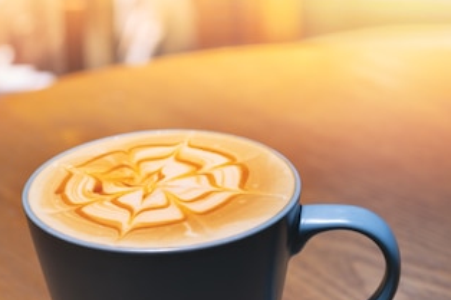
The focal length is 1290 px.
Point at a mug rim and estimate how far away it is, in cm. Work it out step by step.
Location: (160, 249)
Opposite edges: (25, 203), (298, 194)
Span in pixels = √((298 − 25)² + (203 − 194)²) = 273 px
Physical span ≈ 8.7 cm
Depth = focal length × physical span / span in pixels = 1290 × 8.7 / 273 = 41.1 cm
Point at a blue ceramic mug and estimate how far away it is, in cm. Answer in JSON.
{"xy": [181, 282], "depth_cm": 39.8}
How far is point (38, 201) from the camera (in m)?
0.43
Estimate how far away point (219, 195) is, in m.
0.42
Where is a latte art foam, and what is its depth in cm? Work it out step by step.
Location: (161, 188)
Opposite edges: (26, 197), (293, 180)
Span in pixels = √((293 − 26)² + (197 − 180)²) = 268 px
Physical span ≈ 8.9 cm
Depth = focal length × physical span / span in pixels = 1290 × 8.9 / 268 = 42.8 cm
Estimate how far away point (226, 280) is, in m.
0.40
